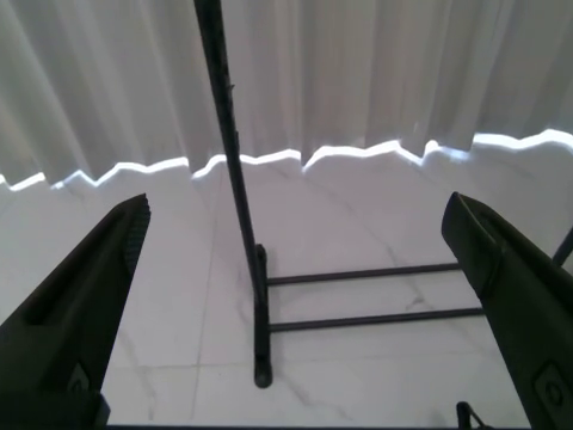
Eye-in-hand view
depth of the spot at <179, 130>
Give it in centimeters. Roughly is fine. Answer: 135 cm
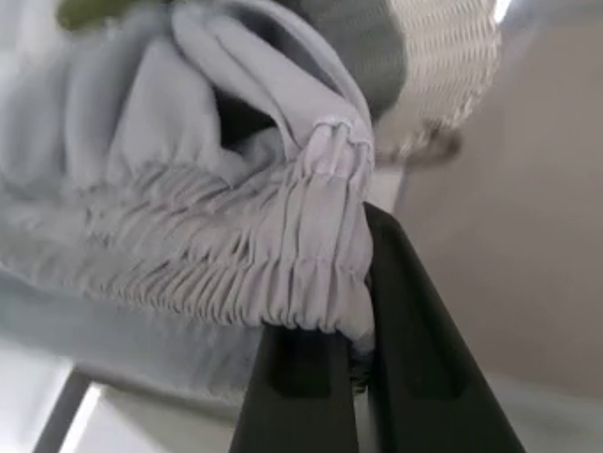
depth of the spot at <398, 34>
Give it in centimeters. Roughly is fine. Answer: 88 cm
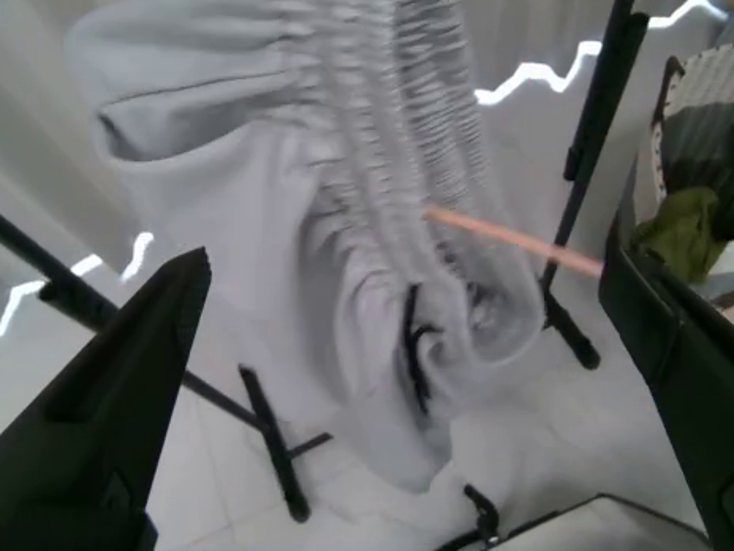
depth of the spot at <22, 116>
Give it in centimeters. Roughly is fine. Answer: 109 cm
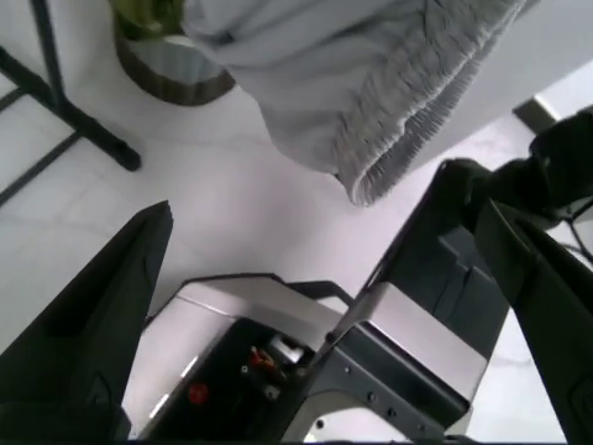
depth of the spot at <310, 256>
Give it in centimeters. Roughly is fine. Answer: 102 cm
